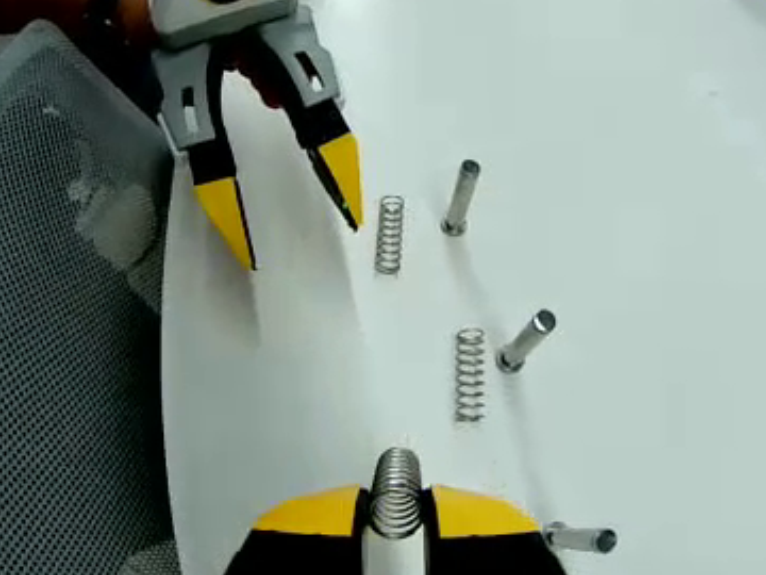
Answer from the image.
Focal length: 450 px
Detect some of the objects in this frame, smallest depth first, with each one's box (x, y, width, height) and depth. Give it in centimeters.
metal pin: [543, 522, 74, 32]; 19.0 cm
metal pin: [496, 309, 61, 64]; 23.0 cm
metal pin: [440, 160, 41, 76]; 28.5 cm

